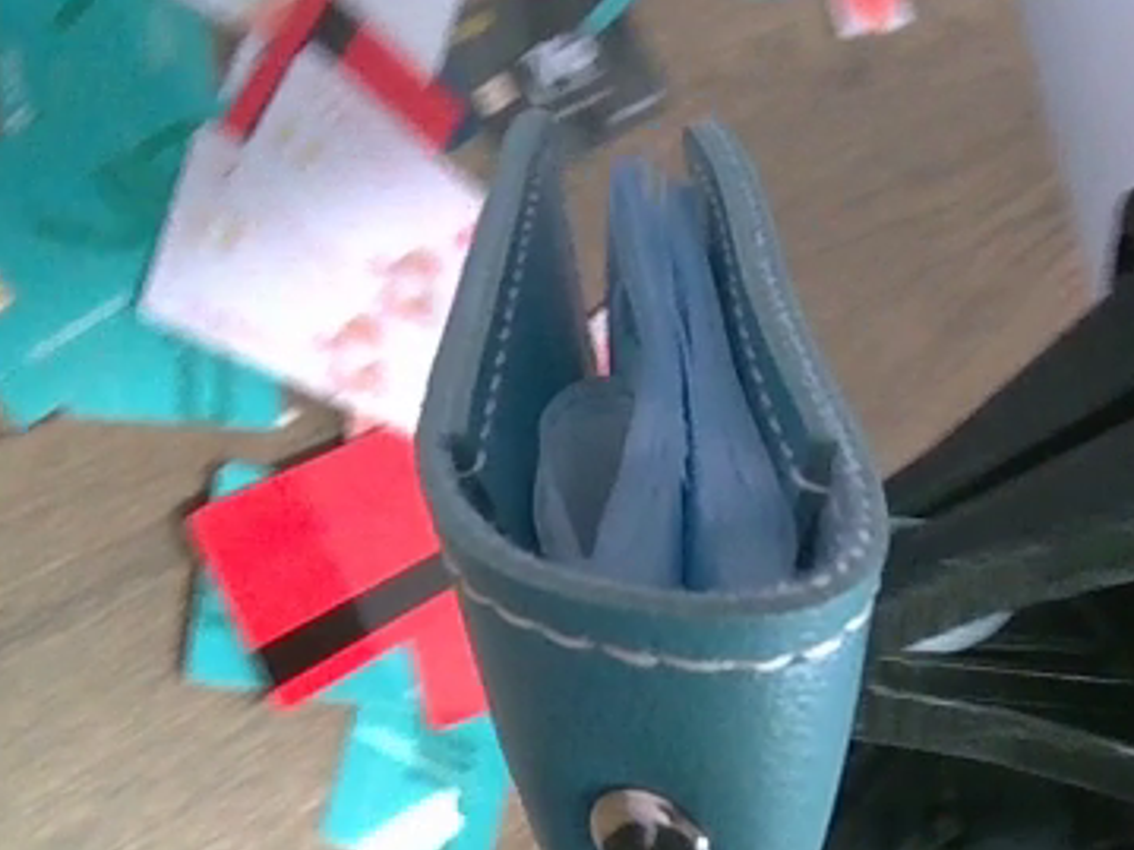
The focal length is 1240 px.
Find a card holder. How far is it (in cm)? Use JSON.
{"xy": [671, 684], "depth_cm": 5.9}
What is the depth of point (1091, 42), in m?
0.67
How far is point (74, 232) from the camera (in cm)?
28.5
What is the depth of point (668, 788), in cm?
6.3
